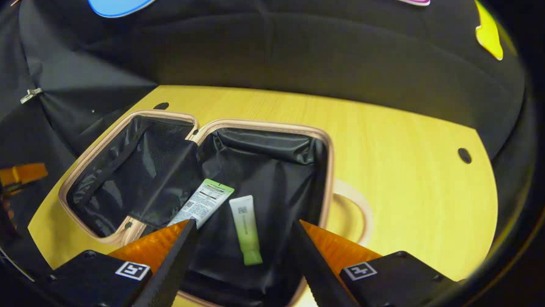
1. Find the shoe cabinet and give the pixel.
not in the image
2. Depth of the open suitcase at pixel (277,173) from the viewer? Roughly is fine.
34cm
